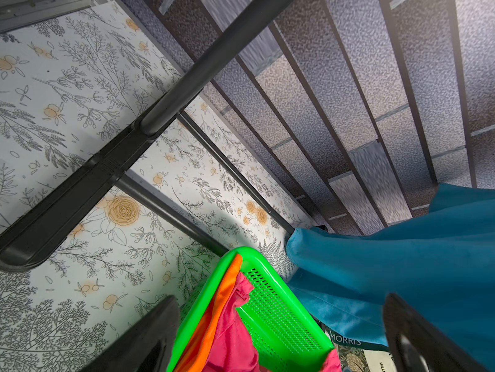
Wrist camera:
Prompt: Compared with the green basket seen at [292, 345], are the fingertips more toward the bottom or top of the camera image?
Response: Top.

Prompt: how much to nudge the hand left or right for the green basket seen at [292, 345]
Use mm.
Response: 29 millimeters right.

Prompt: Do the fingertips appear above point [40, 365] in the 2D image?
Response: Yes.

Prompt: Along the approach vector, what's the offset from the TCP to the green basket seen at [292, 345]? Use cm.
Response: Approx. 18.4 centimeters.

